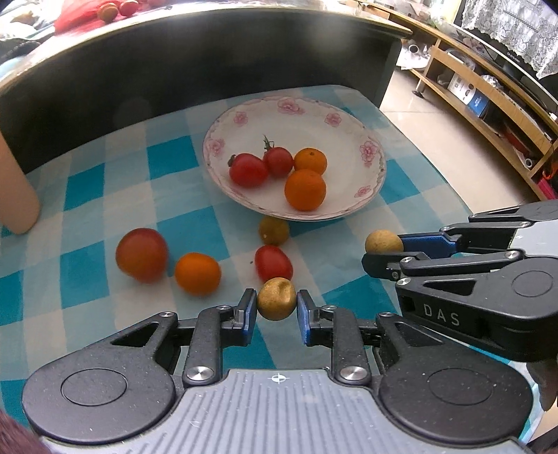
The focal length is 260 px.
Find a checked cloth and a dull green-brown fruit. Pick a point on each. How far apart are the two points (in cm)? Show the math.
Checked cloth: pixel (84, 262), depth: about 19.5 cm
Dull green-brown fruit: pixel (274, 229), depth: about 21.3 cm
Gap across the image: about 18.1 cm
Depth gap = 21.3 - 19.5 = 1.8 cm
Straight-line distance = sqrt(gap across the image^2 + depth gap^2) = sqrt(18.1^2 + 1.8^2) = 18.2 cm
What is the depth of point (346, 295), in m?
0.21
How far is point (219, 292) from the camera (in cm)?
20.0
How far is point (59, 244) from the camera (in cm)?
19.9
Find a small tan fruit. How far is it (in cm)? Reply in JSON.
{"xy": [276, 299], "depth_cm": 13.9}
